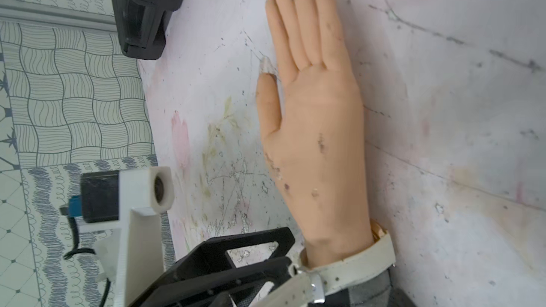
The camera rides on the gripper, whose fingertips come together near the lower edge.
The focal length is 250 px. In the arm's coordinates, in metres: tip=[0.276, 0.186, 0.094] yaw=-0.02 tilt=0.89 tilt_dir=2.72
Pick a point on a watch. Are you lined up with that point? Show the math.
Watch: at (357, 266)
Going straight down, the gripper lands at: (414, 240)
Gap right in the image ~ -0.012 m
Gap up in the image ~ -0.007 m
Image right, in the arm's axes = (cos(yaw), sin(yaw)) = (cos(-0.02), sin(-0.02)) = (1.000, -0.020)
Image up, in the arm's axes = (-sin(yaw), cos(yaw)) = (0.020, 1.000)
Move = gap right * image right + gap up * image up = -0.012 * (1.000, -0.020) + (-0.007) * (0.020, 1.000) = (-0.012, -0.007) m
New position = tip + move = (0.276, 0.186) + (-0.012, -0.007) = (0.264, 0.179) m
Length of the move = sqrt((-0.012)**2 + (-0.007)**2) = 0.014 m
Lined up (within 0.02 m)? 0.014 < 0.02, so yes
